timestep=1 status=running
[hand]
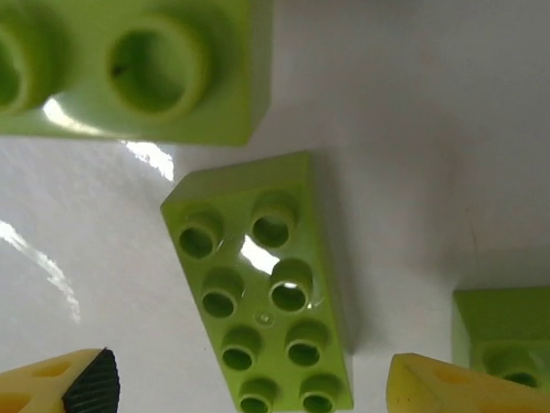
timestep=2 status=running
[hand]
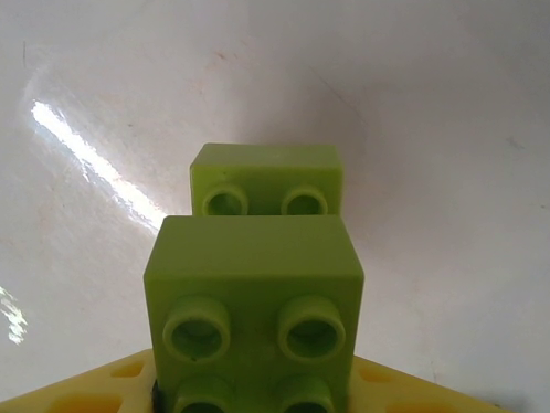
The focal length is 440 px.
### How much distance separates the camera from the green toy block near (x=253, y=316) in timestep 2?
The depth is 6.8 centimeters.

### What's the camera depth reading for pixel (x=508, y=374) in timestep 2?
Its depth is about 17.8 centimeters.

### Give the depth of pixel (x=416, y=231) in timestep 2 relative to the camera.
15.6 centimeters or so.

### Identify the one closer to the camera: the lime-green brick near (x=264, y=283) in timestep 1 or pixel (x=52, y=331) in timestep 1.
I'd say the lime-green brick near (x=264, y=283) in timestep 1.

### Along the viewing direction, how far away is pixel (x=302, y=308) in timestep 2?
6.6 centimeters or so.

